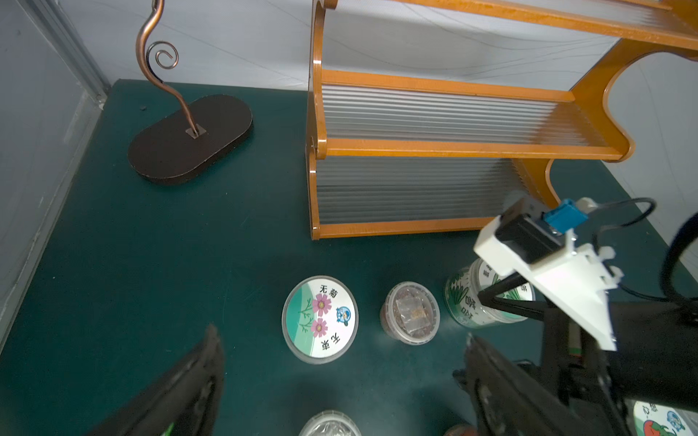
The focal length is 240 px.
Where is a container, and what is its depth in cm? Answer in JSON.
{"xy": [410, 317], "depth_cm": 30.6}
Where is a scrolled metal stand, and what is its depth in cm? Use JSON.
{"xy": [173, 152], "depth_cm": 40.9}
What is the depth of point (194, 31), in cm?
46.2
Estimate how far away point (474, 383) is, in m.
0.091
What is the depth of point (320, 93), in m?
0.302
